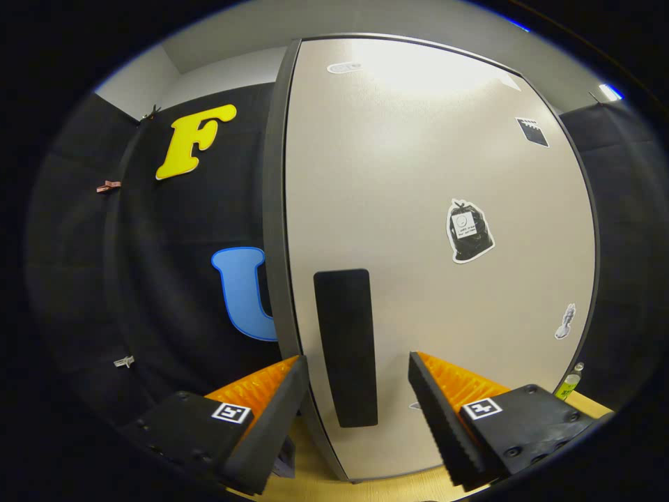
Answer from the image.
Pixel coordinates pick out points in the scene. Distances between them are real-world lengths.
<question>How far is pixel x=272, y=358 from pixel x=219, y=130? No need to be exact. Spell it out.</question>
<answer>Seventy-seven centimetres.</answer>
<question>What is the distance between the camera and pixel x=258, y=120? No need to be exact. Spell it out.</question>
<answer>Fifty-six centimetres.</answer>
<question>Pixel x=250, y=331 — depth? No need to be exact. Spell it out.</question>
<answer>Fifty-two centimetres.</answer>
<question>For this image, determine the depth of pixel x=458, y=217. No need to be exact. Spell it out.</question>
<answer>Fifteen centimetres.</answer>
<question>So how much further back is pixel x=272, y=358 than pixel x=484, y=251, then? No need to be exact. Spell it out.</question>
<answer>Thirty-seven centimetres.</answer>
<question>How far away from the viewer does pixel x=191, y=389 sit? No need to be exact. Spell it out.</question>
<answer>Forty-seven centimetres.</answer>
